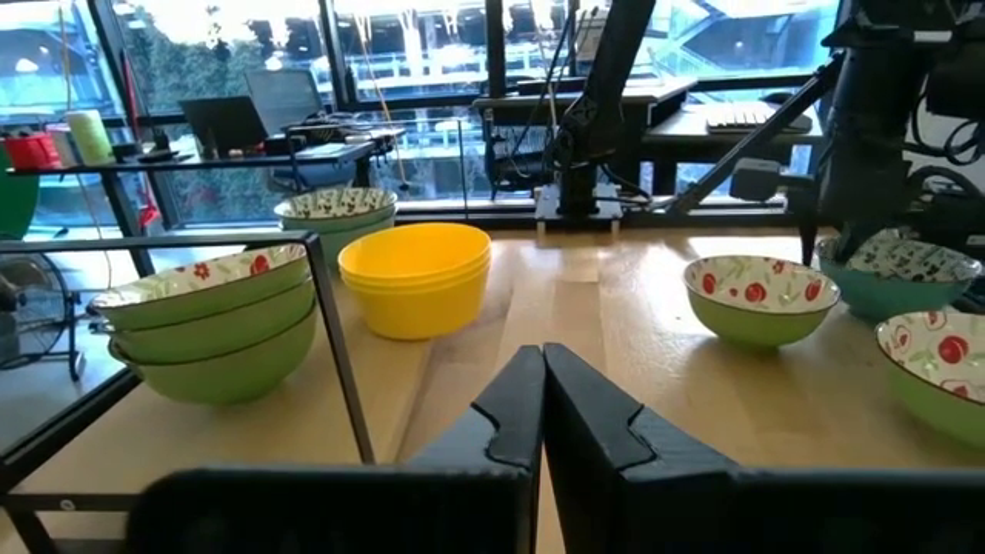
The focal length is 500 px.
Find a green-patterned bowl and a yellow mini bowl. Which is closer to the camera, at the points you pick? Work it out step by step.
Green-patterned bowl: at (223, 379), depth ≈ 27.6 cm
Yellow mini bowl: at (408, 314), depth ≈ 36.1 cm
Compare the depths: 27.6 < 36.1
Closer: green-patterned bowl
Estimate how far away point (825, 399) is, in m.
0.349
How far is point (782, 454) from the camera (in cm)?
30.2
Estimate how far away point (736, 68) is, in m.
2.814
